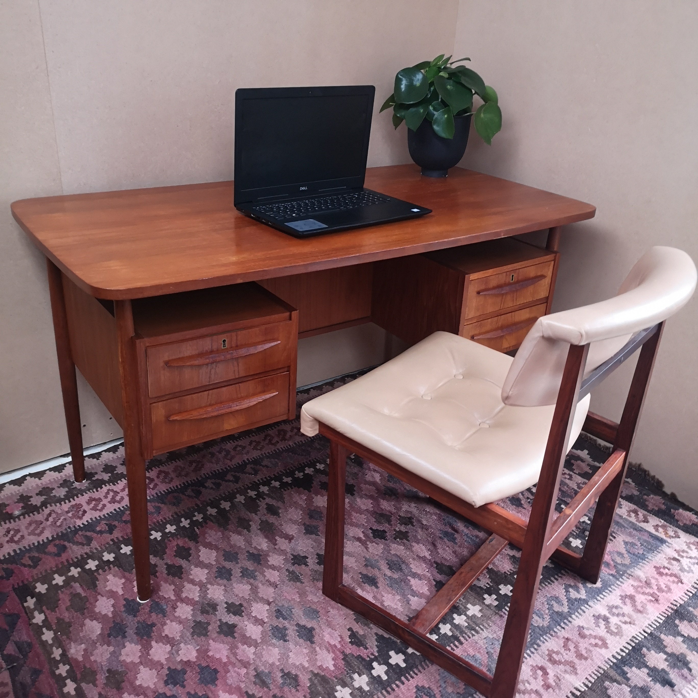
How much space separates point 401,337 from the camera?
6.31 ft

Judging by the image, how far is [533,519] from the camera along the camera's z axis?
1.08 meters

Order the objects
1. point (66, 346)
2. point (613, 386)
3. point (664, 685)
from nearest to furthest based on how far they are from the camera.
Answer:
point (664, 685)
point (66, 346)
point (613, 386)

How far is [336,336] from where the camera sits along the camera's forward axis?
2256 mm

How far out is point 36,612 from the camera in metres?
1.38

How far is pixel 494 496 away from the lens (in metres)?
1.10

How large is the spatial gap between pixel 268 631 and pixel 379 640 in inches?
8.8

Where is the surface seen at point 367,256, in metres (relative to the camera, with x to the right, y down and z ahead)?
(0.04, -0.18, 1.32)

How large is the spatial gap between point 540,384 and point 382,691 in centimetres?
68

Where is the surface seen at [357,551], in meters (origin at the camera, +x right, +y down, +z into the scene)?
(0.02, 0.47, 1.59)

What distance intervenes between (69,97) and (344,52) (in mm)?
760

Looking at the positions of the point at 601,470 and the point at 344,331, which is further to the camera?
the point at 344,331

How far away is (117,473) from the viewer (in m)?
1.80

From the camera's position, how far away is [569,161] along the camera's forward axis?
1.91m

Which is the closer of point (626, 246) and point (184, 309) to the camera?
point (184, 309)

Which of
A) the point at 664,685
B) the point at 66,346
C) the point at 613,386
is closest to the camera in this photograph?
the point at 664,685

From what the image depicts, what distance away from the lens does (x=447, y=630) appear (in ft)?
4.61

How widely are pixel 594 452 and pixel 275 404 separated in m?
1.07

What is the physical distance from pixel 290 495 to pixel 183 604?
0.42 meters

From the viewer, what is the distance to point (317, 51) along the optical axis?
184 centimetres

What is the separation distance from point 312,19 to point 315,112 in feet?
1.41

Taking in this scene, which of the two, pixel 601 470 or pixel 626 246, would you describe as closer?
pixel 601 470

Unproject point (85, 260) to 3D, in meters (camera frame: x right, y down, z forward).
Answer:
(-0.46, -0.15, 1.19)
